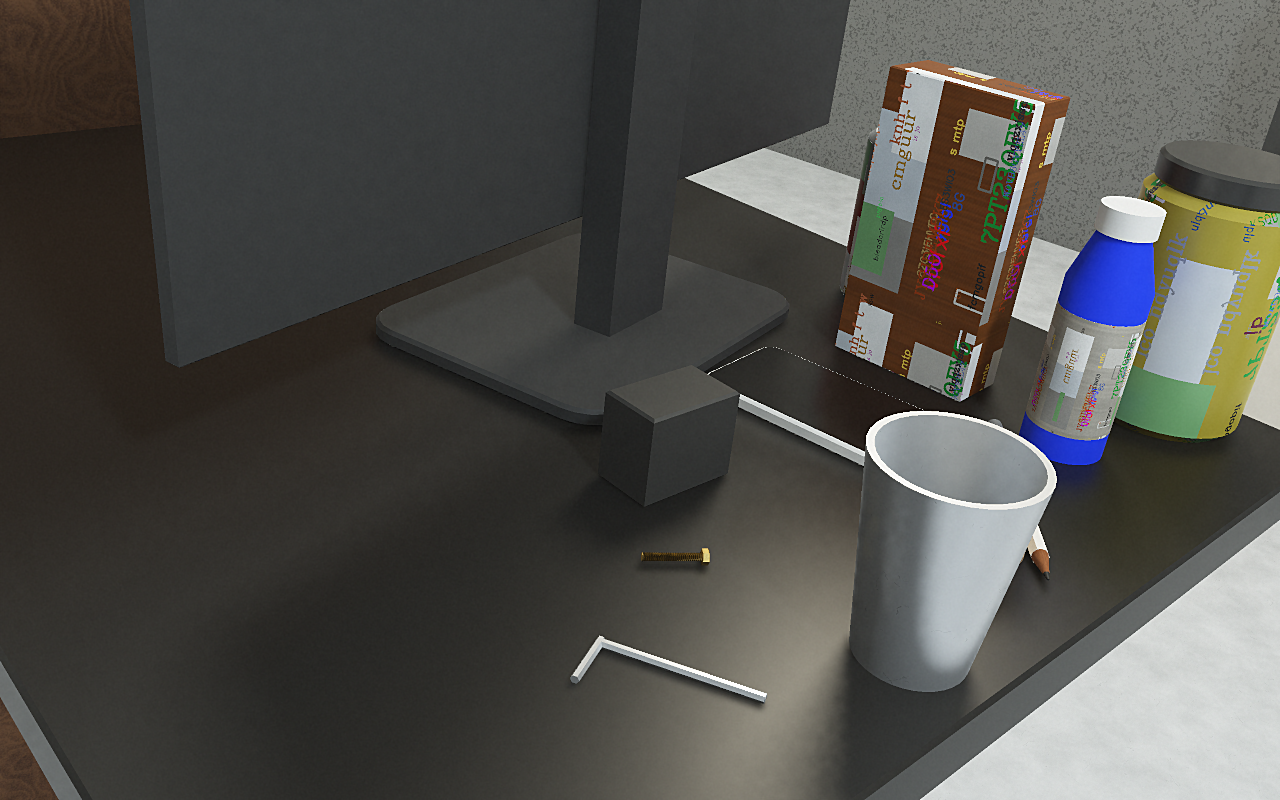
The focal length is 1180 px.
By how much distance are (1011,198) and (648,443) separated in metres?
0.239

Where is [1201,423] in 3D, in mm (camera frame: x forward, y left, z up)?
(632, -302, -13)

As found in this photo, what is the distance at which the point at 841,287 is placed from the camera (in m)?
0.780

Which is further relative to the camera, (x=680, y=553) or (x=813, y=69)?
(x=813, y=69)

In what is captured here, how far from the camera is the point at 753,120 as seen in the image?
78.2 centimetres

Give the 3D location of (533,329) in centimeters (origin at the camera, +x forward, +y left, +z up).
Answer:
(66.6, 6.0, 4.0)

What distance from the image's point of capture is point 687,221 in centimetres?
88.3

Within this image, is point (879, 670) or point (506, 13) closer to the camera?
point (879, 670)

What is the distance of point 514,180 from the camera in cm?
58.8

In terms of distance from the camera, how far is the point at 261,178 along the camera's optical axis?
455mm

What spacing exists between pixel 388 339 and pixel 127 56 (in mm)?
457

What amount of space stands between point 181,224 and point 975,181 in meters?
0.393

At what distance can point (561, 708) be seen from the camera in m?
0.415

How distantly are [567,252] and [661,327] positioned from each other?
0.399ft

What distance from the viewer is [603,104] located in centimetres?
61.4

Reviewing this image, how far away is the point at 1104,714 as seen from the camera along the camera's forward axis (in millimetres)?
1477

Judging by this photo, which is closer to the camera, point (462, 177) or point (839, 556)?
point (839, 556)
